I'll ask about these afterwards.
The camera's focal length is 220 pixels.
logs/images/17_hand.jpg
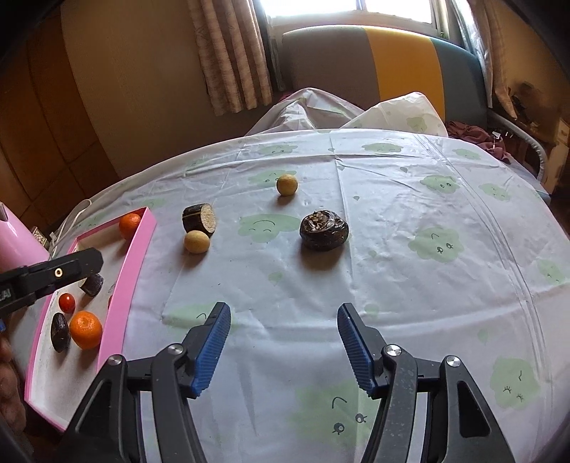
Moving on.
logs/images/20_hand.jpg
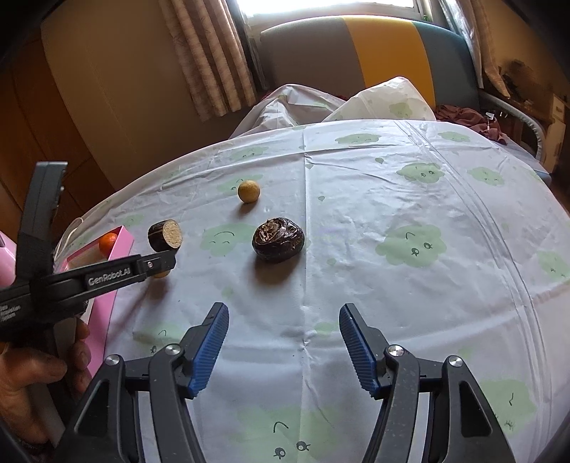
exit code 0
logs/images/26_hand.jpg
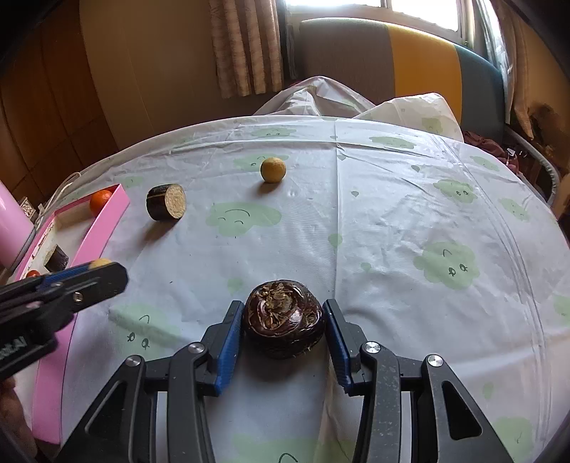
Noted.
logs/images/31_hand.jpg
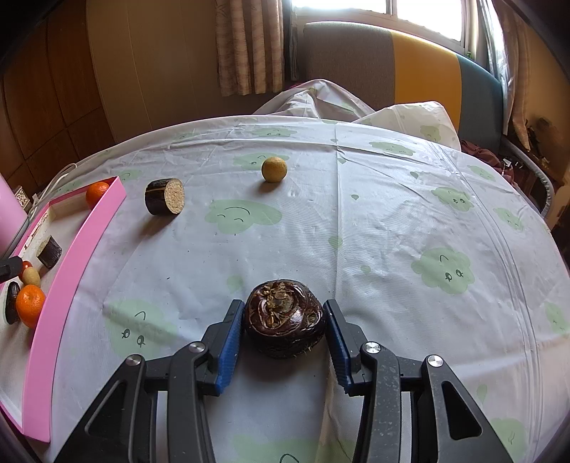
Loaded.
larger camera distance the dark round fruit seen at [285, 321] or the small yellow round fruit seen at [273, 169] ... small yellow round fruit
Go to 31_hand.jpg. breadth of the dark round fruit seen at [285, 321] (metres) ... 0.039
